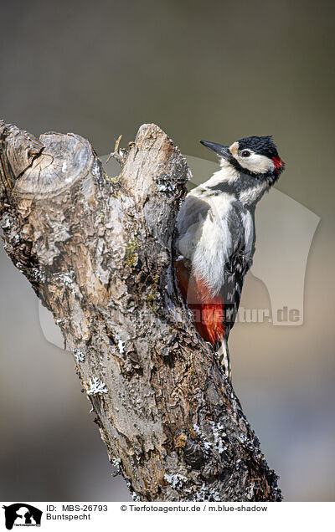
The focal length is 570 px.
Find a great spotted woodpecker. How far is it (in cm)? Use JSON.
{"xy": [224, 235], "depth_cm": 41.6}
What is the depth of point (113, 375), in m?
0.319
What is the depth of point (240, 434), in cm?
34.3
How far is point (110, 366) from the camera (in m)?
0.318
